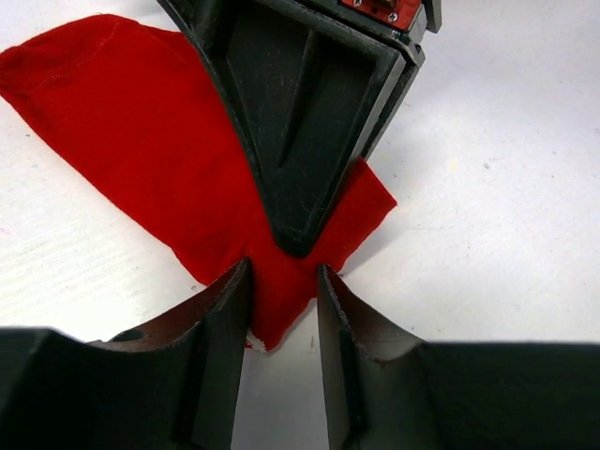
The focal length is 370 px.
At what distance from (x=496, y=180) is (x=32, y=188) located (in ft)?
0.79

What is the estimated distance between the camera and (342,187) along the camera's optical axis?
0.13m

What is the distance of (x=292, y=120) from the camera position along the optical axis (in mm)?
119

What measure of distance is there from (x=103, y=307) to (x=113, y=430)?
115mm

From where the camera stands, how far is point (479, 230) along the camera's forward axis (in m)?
0.20

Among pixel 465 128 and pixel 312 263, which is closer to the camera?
pixel 312 263

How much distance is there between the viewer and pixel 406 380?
0.131 feet

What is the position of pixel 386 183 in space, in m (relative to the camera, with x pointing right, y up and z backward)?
(0.048, 0.024, -0.199)

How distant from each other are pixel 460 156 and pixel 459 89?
5.3 cm

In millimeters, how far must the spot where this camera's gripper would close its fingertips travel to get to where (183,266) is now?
47

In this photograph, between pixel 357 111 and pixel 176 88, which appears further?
pixel 176 88

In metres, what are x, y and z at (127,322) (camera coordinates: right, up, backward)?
(-0.070, -0.039, -0.149)

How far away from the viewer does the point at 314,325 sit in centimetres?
16.3

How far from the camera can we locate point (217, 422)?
0.305ft

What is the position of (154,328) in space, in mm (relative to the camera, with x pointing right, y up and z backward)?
(-31, -22, -79)

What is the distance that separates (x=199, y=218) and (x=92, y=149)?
0.06m

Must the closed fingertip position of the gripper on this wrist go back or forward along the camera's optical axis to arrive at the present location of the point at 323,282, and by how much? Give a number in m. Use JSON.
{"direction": "back", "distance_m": 0.025}

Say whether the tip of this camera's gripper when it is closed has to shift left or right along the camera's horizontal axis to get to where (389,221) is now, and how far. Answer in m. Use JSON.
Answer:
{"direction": "right", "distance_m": 0.053}

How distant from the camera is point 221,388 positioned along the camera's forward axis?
0.10m

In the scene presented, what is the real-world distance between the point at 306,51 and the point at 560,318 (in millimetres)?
185

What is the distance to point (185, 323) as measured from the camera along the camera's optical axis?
0.08 m

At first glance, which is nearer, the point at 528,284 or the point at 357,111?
the point at 357,111

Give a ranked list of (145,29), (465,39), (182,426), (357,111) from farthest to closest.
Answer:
(465,39) → (145,29) → (357,111) → (182,426)

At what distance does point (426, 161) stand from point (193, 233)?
0.14 m

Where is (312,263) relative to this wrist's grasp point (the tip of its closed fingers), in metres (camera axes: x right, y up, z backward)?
(0.012, 0.003, -0.002)

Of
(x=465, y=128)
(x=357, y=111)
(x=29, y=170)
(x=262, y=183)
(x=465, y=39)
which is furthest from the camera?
(x=465, y=39)

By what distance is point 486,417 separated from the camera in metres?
0.03
